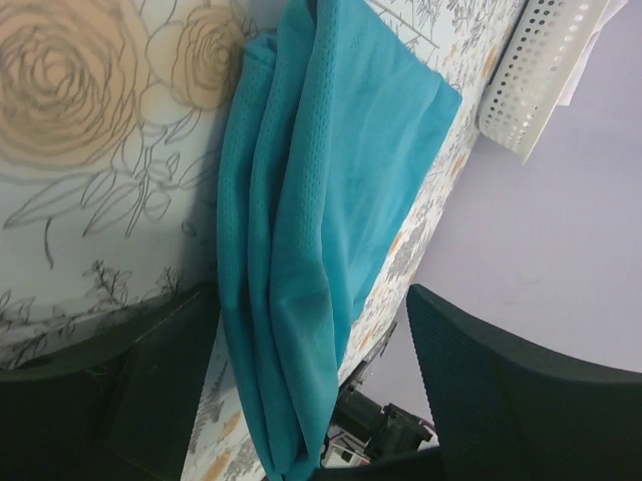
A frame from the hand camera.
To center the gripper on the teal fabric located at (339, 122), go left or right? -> Right
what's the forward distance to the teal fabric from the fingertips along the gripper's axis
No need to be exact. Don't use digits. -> Four centimetres
